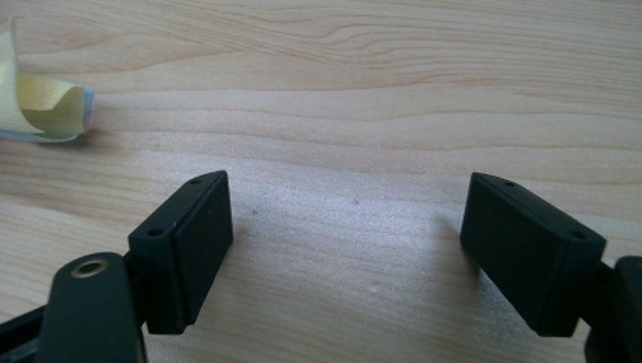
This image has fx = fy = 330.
**What depth does the camera see point x=59, y=254 at?**
Roughly 100 millimetres

**Distance, point x=138, y=47 to point x=317, y=276?**
Roughly 125 millimetres

**How far is point x=274, y=286 from where the picture was taken?**
Roughly 96 millimetres

